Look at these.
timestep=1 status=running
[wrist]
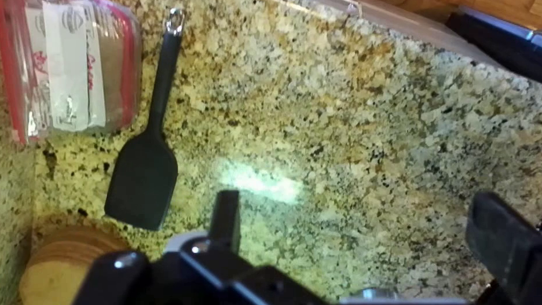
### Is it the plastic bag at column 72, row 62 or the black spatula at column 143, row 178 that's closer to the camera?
The plastic bag

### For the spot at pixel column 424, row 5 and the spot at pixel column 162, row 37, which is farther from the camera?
The spot at pixel column 424, row 5

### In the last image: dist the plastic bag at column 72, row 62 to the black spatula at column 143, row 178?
20.4 cm

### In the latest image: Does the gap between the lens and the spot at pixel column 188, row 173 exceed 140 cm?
No

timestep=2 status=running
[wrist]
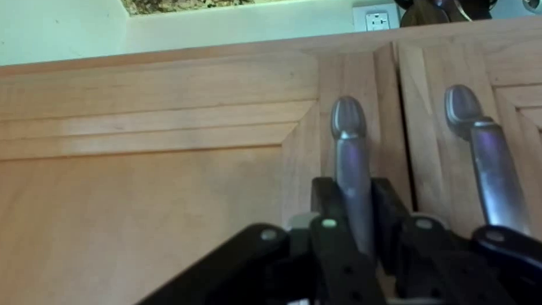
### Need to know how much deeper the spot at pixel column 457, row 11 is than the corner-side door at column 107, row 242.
30.9 cm

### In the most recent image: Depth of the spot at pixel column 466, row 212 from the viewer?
17.0 cm

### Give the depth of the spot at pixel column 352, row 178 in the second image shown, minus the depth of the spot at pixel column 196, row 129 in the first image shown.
-45.3 cm

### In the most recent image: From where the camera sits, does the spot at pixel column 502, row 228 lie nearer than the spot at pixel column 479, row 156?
Yes

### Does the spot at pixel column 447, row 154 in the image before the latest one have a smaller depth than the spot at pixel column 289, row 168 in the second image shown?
No

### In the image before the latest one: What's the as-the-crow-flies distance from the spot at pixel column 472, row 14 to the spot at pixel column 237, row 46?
122.4 cm

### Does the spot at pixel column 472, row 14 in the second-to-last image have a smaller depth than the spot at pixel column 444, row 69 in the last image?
No

